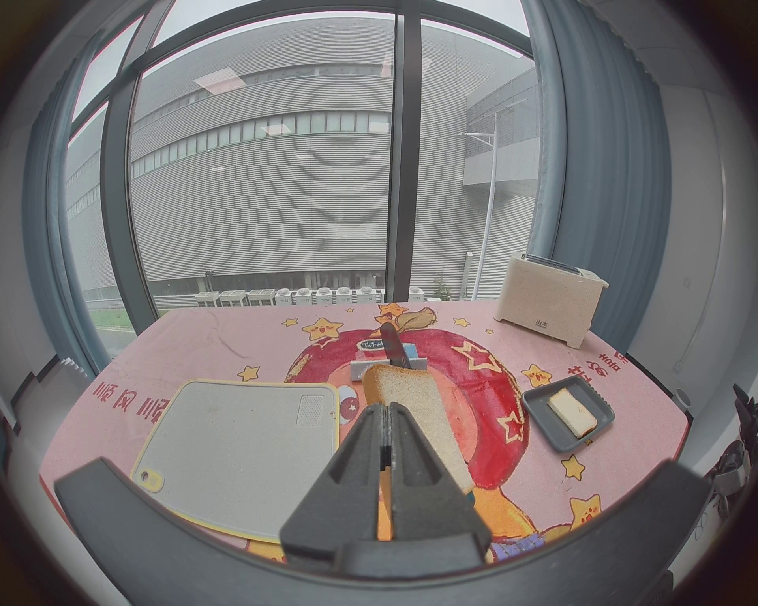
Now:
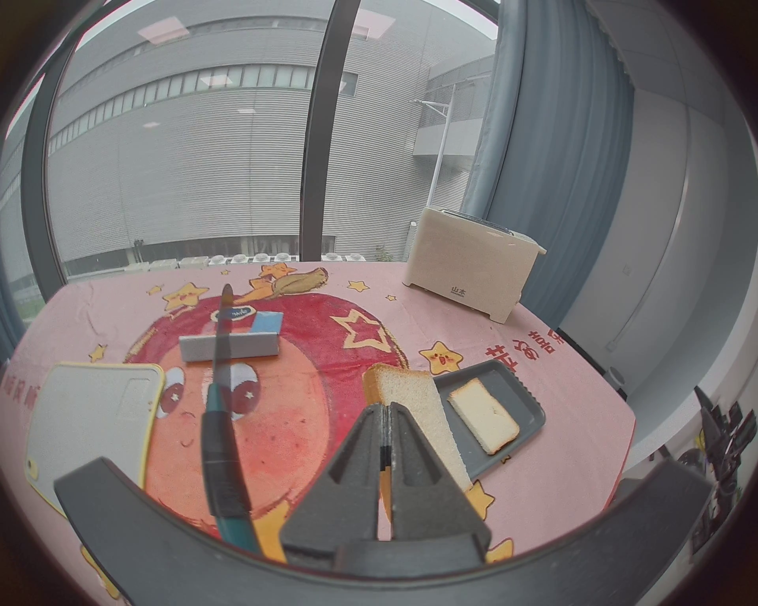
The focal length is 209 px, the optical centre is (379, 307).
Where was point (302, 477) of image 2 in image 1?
[467, 453]
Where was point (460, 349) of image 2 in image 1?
[548, 369]
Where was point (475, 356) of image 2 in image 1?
[560, 374]
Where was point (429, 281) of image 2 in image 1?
[517, 316]
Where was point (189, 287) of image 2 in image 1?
[323, 322]
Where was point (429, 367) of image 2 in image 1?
[530, 382]
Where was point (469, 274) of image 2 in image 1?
[550, 309]
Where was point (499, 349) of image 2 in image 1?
[577, 369]
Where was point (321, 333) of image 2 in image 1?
[449, 359]
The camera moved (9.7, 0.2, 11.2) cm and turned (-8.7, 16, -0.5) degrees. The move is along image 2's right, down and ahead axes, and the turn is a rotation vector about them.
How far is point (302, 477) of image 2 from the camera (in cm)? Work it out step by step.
In image 1: (467, 453)
Lens distortion: too large to triangulate
Depth ≈ 13.0 cm
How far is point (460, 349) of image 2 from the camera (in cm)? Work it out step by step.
In image 1: (548, 369)
Lens distortion: too large to triangulate
Depth ≈ 29.3 cm
